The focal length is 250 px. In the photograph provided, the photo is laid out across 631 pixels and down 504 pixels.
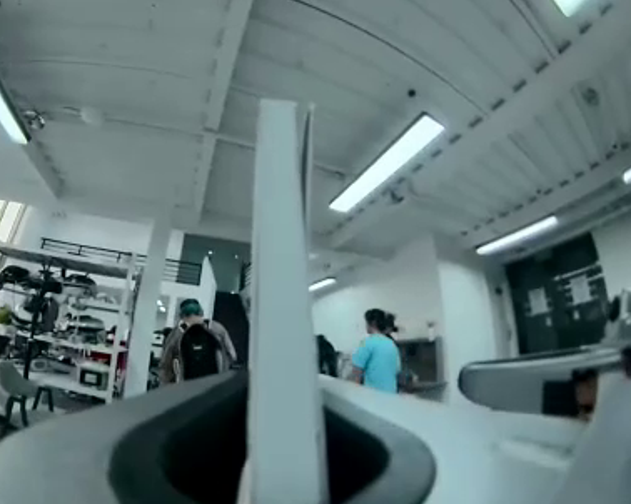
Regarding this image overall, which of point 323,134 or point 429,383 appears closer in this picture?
point 323,134

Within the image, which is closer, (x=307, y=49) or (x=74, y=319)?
(x=307, y=49)

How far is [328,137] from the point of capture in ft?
6.89

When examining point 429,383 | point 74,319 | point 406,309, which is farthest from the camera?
point 406,309

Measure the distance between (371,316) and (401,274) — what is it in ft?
6.41

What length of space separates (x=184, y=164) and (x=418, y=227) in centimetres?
320.4

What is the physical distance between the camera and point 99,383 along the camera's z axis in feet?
5.03

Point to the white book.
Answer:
(279,479)

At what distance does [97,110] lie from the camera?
48.40 inches

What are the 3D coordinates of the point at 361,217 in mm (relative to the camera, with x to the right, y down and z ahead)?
(581, -427, 3216)

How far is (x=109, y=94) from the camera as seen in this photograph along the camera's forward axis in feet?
4.33

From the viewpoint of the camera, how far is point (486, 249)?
3.42 m

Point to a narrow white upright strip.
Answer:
(282, 296)

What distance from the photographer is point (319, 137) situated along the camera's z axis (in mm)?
2099

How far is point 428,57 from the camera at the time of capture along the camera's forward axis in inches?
56.57

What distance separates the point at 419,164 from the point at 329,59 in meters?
1.44

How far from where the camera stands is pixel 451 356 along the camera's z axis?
3197 mm

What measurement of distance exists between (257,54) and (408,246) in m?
3.40

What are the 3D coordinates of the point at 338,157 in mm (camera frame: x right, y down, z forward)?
(233, -892, 2356)
